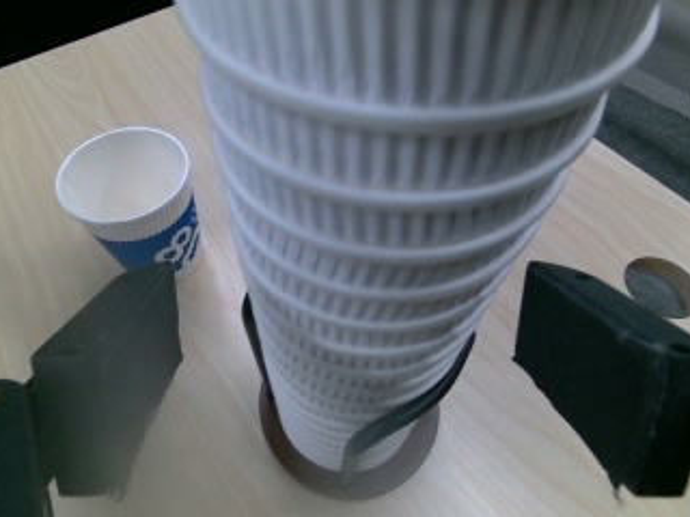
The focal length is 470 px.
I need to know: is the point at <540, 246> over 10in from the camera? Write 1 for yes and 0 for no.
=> 1
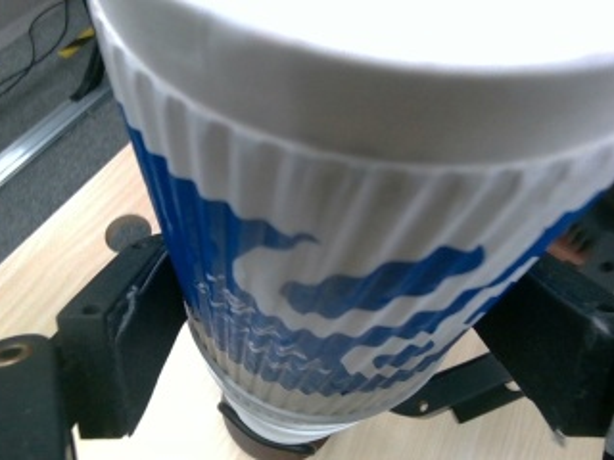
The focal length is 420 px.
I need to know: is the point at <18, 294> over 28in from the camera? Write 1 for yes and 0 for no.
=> 0
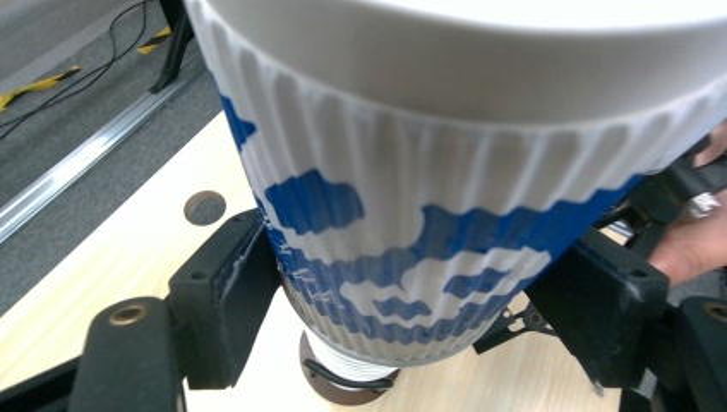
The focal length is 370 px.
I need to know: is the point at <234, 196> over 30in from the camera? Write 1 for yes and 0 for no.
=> 0
